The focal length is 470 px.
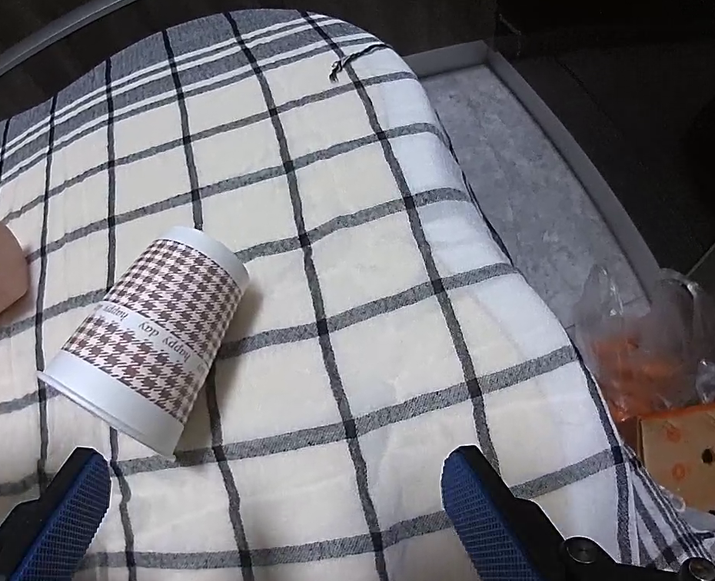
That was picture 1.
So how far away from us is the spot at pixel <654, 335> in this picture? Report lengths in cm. 58.8 centimeters.
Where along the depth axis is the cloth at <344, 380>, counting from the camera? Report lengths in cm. 21.4 centimeters.
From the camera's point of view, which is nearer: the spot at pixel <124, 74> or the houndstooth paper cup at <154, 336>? The houndstooth paper cup at <154, 336>.
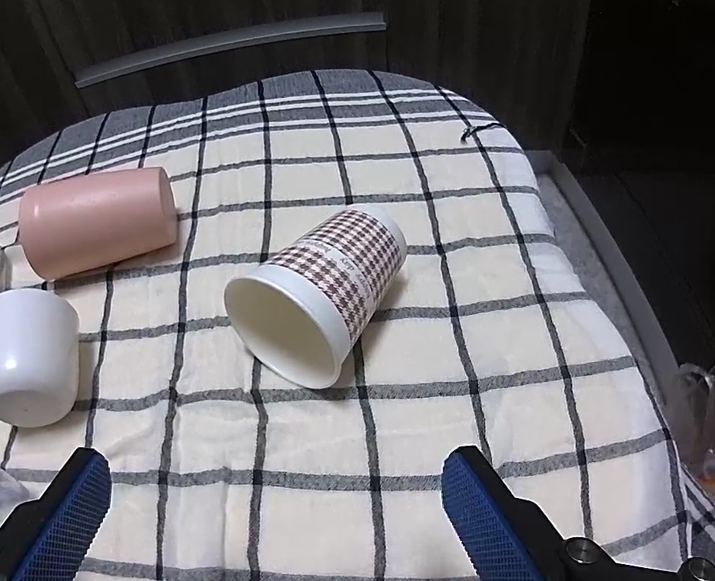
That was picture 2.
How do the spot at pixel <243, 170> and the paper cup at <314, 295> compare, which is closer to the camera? The paper cup at <314, 295>.
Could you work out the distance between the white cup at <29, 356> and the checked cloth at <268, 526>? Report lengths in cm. 15.6 centimeters.
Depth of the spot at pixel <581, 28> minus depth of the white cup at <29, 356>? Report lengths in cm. 54.8 centimeters.
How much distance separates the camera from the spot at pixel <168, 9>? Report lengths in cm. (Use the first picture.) 62.9 centimeters.
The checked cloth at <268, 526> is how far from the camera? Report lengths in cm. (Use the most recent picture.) 20.5 centimeters.
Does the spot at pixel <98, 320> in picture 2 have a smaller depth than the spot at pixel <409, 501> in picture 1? No.
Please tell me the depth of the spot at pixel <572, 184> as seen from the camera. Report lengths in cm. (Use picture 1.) 83.6 centimeters.
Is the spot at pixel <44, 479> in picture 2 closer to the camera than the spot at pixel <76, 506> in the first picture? No.
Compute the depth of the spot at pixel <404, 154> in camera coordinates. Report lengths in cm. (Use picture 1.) 27.0 centimeters.
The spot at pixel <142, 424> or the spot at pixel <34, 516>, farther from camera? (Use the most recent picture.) The spot at pixel <142, 424>.
